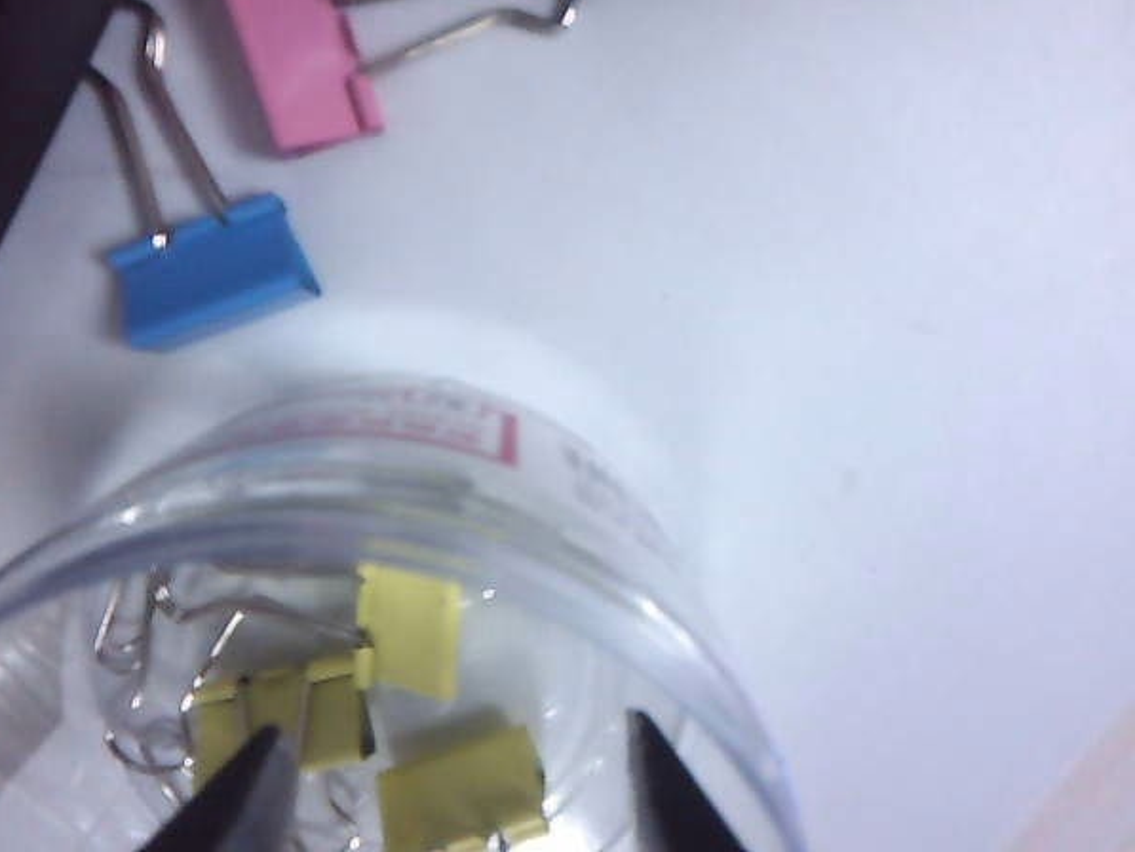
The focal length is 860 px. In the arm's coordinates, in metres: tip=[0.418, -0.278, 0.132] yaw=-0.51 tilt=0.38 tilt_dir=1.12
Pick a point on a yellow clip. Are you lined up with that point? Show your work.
Yellow clip: at (464, 790)
Where the gripper would land: (490, 605)
Gap right in the image ≈ -0.003 m
Gap up in the image ≈ -0.028 m
Image right, in the arm's axes = (cos(yaw), sin(yaw)) = (cos(-0.51), sin(-0.51)) = (0.873, -0.488)
Image up, in the arm's axes = (-sin(yaw), cos(yaw)) = (0.488, 0.873)
Move = gap right × image right + gap up × image up = -0.003 × (0.873, -0.488) + (-0.028) × (0.488, 0.873) = (-0.016, -0.023) m
Goal = tip + move = (0.418, -0.278) + (-0.016, -0.023) = (0.402, -0.301) m
Distance to move = √((-0.016)² + (-0.023)²) = 0.028 m
Lined up (within 0.02 m)? 0.028 ≥ 0.02, so no
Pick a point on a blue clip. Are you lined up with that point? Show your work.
Blue clip: at (215, 272)
Where the gripper would land: (490, 605)
Gap right in the image ≈ -0.038 m
Gap up in the image ≈ 0.051 m
Image right, in the arm's axes = (cos(yaw), sin(yaw)) = (cos(-0.51), sin(-0.51)) = (0.873, -0.488)
Image up, in the arm's axes = (-sin(yaw), cos(yaw)) = (0.488, 0.873)
Move = gap right × image right + gap up × image up = -0.038 × (0.873, -0.488) + 0.051 × (0.488, 0.873) = (-0.008, 0.063) m
Goal = tip + move = (0.418, -0.278) + (-0.008, 0.063) = (0.410, -0.215) m
Distance to move = √((-0.008)² + 0.063²) = 0.064 m
Lined up (within 0.02 m)? 0.064 ≥ 0.02, so no
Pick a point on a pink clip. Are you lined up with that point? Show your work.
Pink clip: at (308, 48)
Where the gripper would land: (490, 605)
Gap right in the image ≈ -0.024 m
Gap up in the image ≈ 0.080 m
Image right, in the arm's axes = (cos(yaw), sin(yaw)) = (cos(-0.51), sin(-0.51)) = (0.873, -0.488)
Image up, in the arm's axes = (-sin(yaw), cos(yaw)) = (0.488, 0.873)
Move = gap right × image right + gap up × image up = -0.024 × (0.873, -0.488) + 0.080 × (0.488, 0.873) = (0.018, 0.082) m
Goal = tip + move = (0.418, -0.278) + (0.018, 0.082) = (0.436, -0.196) m
Distance to move = √(0.018² + 0.082²) = 0.084 m
Lined up (within 0.02 m)? 0.084 ≥ 0.02, so no
